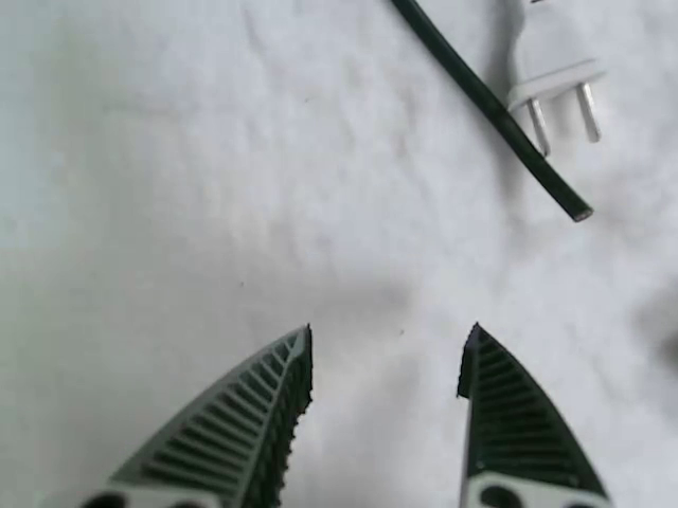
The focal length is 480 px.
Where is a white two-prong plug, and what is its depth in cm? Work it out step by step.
Location: (552, 62)
Edge pixels: (509, 76), (595, 78)
Size in the image = sqrt((595 - 509)^2 + (78 - 76)^2) = 86 px
Real size ≈ 2.1 cm
Distance = focal length * real size / size in the image = 480 * 2.1 / 86 = 11.7 cm
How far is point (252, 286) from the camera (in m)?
0.151
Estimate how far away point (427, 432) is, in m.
0.148
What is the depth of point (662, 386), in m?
0.134
